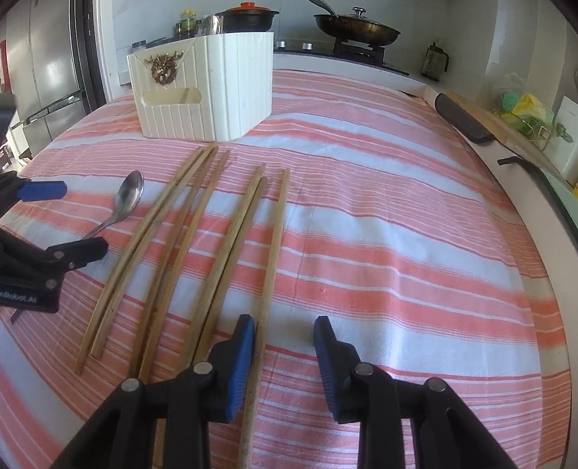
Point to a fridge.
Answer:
[44, 61]

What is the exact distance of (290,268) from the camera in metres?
0.148

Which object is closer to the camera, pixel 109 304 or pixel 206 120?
pixel 109 304

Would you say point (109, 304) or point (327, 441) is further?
point (109, 304)

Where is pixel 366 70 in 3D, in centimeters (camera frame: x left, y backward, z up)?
(-21.7, -55.2, 46.6)

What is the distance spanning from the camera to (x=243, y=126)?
0.846 ft

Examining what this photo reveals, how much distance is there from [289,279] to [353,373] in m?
0.078

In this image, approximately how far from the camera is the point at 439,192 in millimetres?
221

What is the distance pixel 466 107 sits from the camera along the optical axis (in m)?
0.347

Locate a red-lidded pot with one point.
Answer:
[247,15]

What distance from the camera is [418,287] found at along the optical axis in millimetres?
143

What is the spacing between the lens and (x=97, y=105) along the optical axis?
0.624 metres

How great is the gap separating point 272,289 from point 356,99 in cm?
42.4

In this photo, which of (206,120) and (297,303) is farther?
(206,120)

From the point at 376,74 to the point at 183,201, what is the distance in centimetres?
65.6

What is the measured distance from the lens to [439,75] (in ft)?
2.562

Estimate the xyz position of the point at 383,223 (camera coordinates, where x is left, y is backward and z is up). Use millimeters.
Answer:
(-72, -178, 10)

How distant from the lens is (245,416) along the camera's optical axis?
0.088m

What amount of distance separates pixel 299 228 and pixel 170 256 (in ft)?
0.296

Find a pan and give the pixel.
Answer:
(355, 30)

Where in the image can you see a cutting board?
(487, 125)

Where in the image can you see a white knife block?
(574,133)
